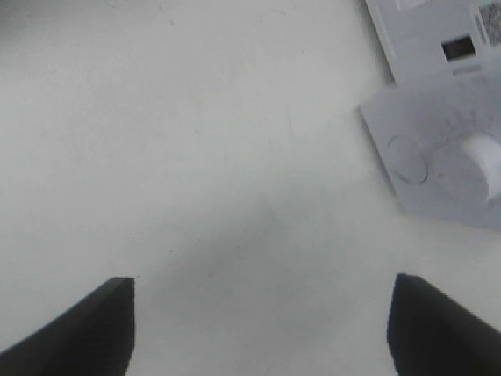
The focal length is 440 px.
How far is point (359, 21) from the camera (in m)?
0.324
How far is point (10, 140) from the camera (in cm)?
25.9
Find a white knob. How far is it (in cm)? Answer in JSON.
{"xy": [487, 168], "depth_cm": 21.5}
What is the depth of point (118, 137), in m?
0.278
